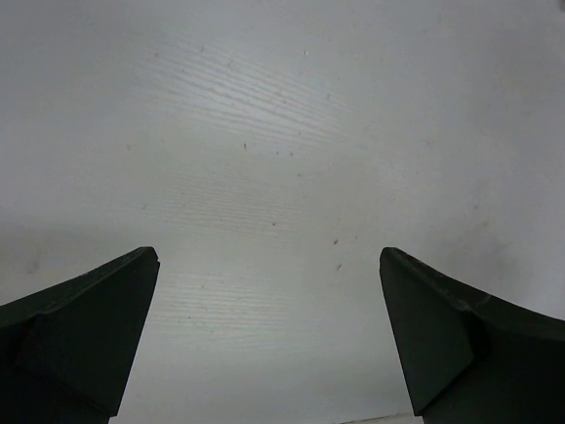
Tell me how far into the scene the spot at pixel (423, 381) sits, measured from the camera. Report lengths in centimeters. 10.4 centimeters
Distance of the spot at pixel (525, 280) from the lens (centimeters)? 51.5 centimeters
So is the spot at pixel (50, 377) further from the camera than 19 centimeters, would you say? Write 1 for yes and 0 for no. 0
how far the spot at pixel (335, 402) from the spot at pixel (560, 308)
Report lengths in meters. 0.411 meters
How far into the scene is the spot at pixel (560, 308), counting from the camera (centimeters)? 57.2 centimeters
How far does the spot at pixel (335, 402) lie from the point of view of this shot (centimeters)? 40.4 centimeters
